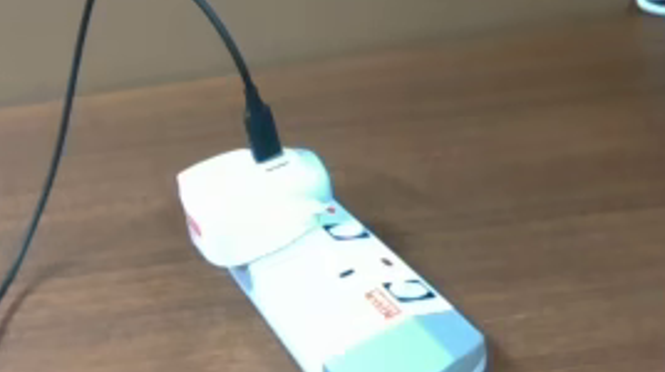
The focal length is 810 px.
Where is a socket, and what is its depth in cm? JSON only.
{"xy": [356, 311], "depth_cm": 33.7}
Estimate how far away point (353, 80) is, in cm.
59.6
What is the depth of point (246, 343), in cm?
36.5
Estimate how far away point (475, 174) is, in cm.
46.2
